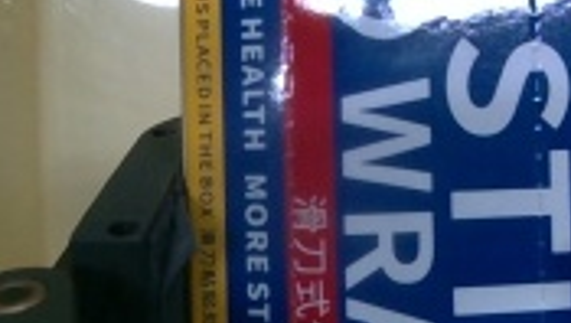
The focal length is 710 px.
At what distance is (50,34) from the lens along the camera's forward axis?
1.002ft

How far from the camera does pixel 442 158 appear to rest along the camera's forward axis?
0.273 ft

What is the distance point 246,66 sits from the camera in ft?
0.27

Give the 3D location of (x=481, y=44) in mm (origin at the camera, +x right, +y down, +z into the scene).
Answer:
(23, -14, 83)

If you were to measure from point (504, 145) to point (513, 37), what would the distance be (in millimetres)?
13

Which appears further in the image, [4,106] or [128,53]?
[128,53]

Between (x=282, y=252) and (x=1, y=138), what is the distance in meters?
0.21

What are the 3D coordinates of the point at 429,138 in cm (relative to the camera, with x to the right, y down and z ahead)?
(1.7, -0.3, 8.3)

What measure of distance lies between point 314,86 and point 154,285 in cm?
2.9

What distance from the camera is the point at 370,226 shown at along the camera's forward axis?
0.272 feet

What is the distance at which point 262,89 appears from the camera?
0.272ft

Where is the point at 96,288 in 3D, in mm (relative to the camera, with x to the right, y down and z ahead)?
(-19, 13, 73)

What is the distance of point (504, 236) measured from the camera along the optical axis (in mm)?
84

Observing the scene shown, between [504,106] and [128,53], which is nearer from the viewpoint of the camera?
[504,106]

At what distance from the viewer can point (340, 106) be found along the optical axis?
0.08 m

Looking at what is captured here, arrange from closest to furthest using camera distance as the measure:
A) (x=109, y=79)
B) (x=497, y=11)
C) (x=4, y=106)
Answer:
(x=497, y=11), (x=4, y=106), (x=109, y=79)

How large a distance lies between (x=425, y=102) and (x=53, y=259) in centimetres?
26.3

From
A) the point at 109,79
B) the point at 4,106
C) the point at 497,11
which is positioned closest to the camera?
the point at 497,11

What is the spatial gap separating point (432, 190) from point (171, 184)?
30 mm

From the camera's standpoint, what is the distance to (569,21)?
0.274ft

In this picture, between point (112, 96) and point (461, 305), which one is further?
point (112, 96)

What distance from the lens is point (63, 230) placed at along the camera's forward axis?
0.31m
